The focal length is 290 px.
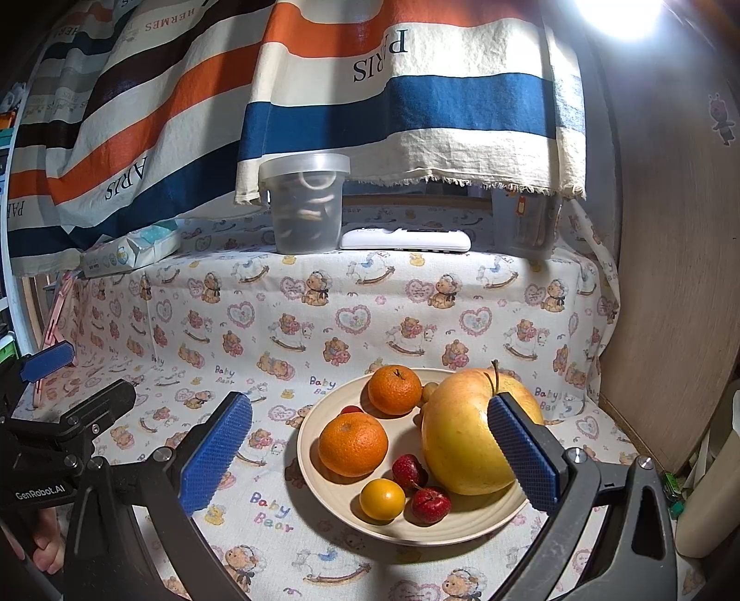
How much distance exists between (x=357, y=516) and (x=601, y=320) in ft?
1.111

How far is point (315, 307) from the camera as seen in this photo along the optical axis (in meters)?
0.299

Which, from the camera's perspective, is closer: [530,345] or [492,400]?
[492,400]

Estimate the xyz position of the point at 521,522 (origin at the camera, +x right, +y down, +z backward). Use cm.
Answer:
(10.4, 14.4, -13.3)

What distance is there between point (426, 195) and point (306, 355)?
303 millimetres

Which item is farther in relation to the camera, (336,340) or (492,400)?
(336,340)

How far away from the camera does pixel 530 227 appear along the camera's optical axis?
0.262 m

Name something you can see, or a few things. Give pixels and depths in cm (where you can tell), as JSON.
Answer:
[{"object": "wooden panel", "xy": [671, 301]}, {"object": "cream bowl", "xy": [324, 499], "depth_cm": 14.8}, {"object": "white remote", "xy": [406, 241], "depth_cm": 28.7}, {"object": "big yellow apple", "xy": [458, 439], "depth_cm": 14.7}, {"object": "clear container", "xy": [525, 222]}, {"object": "lidded plastic tub", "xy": [308, 206], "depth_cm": 27.8}]

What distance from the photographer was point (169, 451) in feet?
0.202

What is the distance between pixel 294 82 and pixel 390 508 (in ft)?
1.465

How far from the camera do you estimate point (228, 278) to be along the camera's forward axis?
0.295 meters

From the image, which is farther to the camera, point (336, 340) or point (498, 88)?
point (336, 340)

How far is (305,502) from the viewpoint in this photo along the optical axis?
167mm

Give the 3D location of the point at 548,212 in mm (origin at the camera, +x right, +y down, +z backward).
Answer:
(193, -108, -251)

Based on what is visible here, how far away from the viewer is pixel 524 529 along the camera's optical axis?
5.00 inches

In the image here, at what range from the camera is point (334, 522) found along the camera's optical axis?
15.1 centimetres

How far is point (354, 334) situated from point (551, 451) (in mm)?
252

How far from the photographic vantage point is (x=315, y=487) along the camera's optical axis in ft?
0.520
